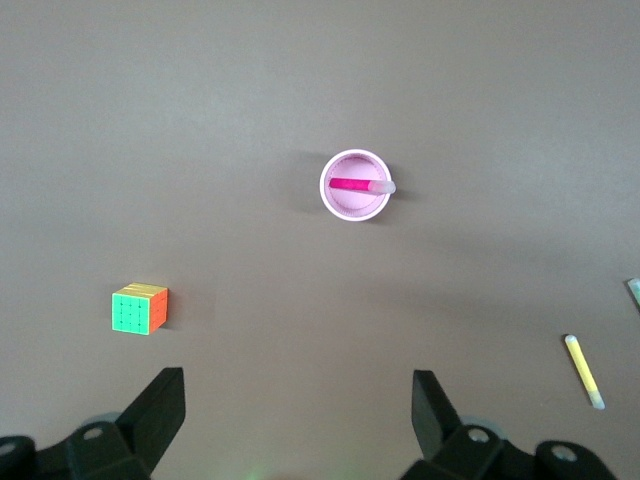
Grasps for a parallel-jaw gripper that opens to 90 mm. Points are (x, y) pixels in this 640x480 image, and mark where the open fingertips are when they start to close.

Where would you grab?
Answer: [[365, 173], [378, 221]]

